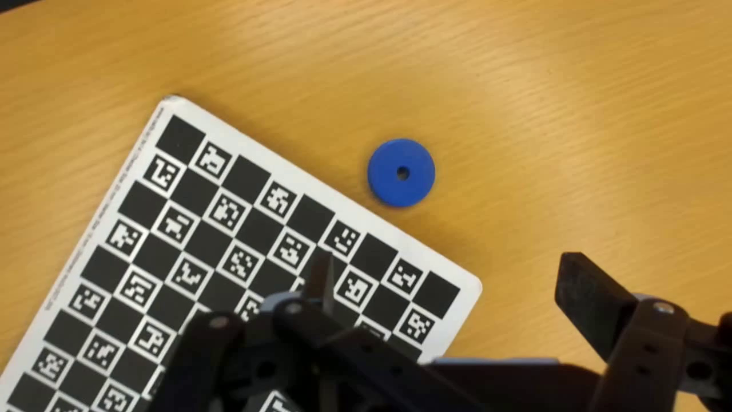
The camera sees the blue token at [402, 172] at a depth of 23.6cm.
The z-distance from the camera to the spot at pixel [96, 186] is 22.8cm.
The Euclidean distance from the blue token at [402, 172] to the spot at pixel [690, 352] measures 15.3cm.
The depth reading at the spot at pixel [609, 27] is 24.3cm.
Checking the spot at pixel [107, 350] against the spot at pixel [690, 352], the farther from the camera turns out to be the spot at pixel [107, 350].
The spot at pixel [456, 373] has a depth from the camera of 9.2cm.
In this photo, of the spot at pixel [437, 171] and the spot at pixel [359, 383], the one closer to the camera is the spot at pixel [359, 383].
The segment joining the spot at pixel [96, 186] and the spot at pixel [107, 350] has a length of 9.0cm.
